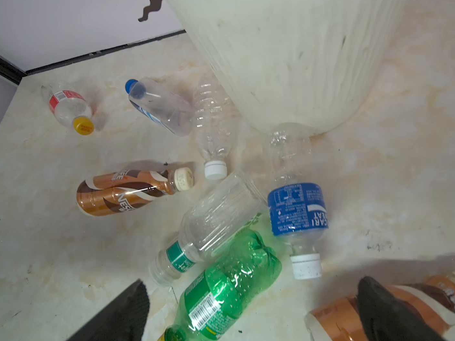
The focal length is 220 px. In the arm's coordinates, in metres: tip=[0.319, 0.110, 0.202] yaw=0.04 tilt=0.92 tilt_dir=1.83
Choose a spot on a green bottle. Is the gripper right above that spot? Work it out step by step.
Green bottle: pixel (229, 290)
Going straight down, the gripper lands at: (298, 281)
Offset right in the picture ≈ -0.066 m
Offset up in the picture ≈ -0.008 m
Picture right, in the arm's axes = (cos(yaw), sin(yaw)) = (cos(0.04), sin(0.04)) = (0.999, 0.040)
Picture up, in the arm's axes = (-sin(yaw), cos(yaw)) = (-0.040, 0.999)
Move = offset right × picture right + offset up × picture up = -0.066 × (0.999, 0.040) + (-0.008) × (-0.040, 0.999) = (-0.066, -0.011) m
New position = tip + move = (0.319, 0.110) + (-0.066, -0.011) = (0.253, 0.099) m
Length of the move = √((-0.066)² + (-0.011)²) = 0.067 m
Lined up (within 0.02 m)? 0.067 ≥ 0.02, so no
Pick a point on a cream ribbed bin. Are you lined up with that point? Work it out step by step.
Cream ribbed bin: pixel (286, 49)
Going straight down, the gripper lands at: (298, 281)
Offset right in the picture ≈ 0.019 m (measured parallel to the ground, though from here the point appears left of the landing spot)
Offset up in the picture ≈ 0.158 m
Picture right, in the arm's axes = (cos(yaw), sin(yaw)) = (cos(0.04), sin(0.04)) = (0.999, 0.040)
Picture up, in the arm's axes = (-sin(yaw), cos(yaw)) = (-0.040, 0.999)
Move = offset right × picture right + offset up × picture up = 0.019 × (0.999, 0.040) + 0.158 × (-0.040, 0.999) = (0.013, 0.159) m
New position = tip + move = (0.319, 0.110) + (0.013, 0.159) = (0.332, 0.269) m
Length of the move = √(0.013² + 0.159²) = 0.160 m
Lined up (within 0.02 m)? 0.160 ≥ 0.02, so no
